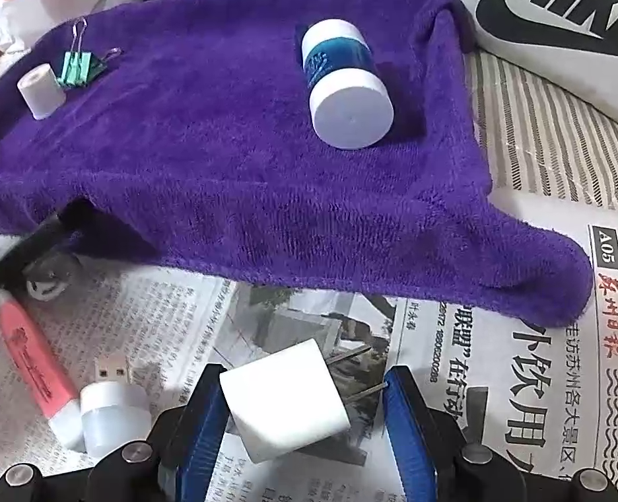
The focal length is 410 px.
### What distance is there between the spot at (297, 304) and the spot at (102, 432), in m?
0.081 m

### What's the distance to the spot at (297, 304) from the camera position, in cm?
14.6 cm

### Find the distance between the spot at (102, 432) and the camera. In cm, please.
10.5 cm

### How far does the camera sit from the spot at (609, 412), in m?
0.105 m

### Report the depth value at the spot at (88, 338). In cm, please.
14.3 cm

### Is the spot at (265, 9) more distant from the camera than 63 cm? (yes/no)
no

